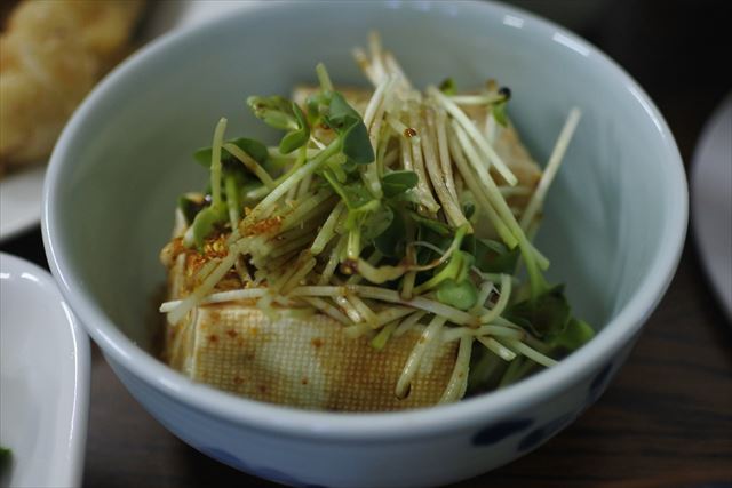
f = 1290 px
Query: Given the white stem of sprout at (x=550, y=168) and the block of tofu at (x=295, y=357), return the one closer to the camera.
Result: The closer one is the block of tofu.
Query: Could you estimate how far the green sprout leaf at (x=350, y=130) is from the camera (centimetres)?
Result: 22.3 cm or so.
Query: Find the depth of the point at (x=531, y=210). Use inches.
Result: Close to 10.0 in.
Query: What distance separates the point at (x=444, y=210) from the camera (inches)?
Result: Looks like 9.1 in.
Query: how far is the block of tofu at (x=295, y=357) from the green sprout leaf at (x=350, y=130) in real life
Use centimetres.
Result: Roughly 4.0 cm.
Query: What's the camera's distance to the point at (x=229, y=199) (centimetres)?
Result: The camera is 23.9 cm from the point at (x=229, y=199).
